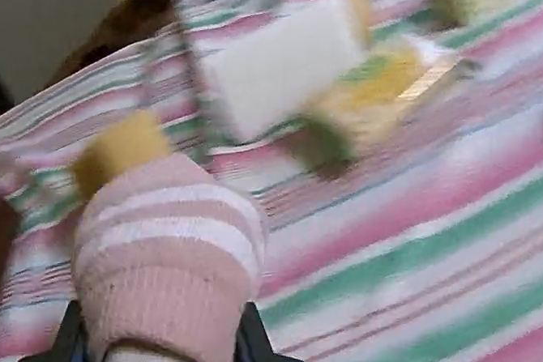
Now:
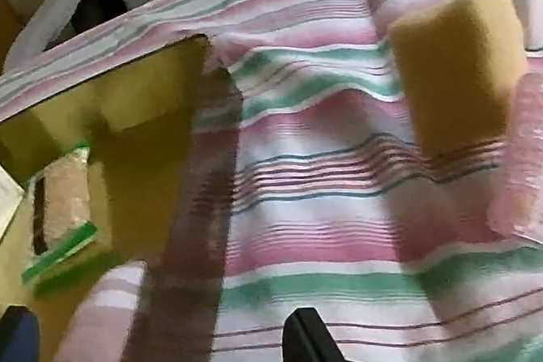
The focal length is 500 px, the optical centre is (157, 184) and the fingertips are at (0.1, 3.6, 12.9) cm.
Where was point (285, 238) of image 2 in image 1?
[14, 337]
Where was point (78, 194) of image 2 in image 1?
out of view
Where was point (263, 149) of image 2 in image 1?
[21, 262]
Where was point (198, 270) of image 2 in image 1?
out of view
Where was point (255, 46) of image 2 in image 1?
[38, 168]
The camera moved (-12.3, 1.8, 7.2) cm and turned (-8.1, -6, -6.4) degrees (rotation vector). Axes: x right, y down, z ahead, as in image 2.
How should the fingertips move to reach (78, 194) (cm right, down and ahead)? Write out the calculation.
In image 1: out of view, so can't triangulate
Depth by eye ~ 32.5 cm
Right of the camera = (x - centre x) * depth / focal length = (78 - 157) * 32.5 / 500 = -5.1 cm
Down from the camera = (y - centre y) * depth / focal length = (194 - 184) * 32.5 / 500 = 0.7 cm
From the fingertips = (right, down, depth) - fingertips = (-5.1, 0.7, 32.5) - (0.1, 3.6, 12.9) = (-5.2, -2.9, 19.6) cm
If I closed now, would that point be between the fingertips? no
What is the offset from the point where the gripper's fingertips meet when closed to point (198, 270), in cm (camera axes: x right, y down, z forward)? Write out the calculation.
In image 1: out of view, so can't triangulate
Depth by eye ~ 21.1 cm
Right of the camera = (x - centre x) * depth / focal length = (198 - 157) * 21.1 / 500 = 1.7 cm
Down from the camera = (y - centre y) * depth / focal length = (270 - 184) * 21.1 / 500 = 3.6 cm
From the fingertips = (right, down, depth) - fingertips = (1.7, 3.6, 21.1) - (0.1, 3.6, 12.9) = (1.6, 0.0, 8.2) cm
If I closed now, would that point be between the fingertips? no
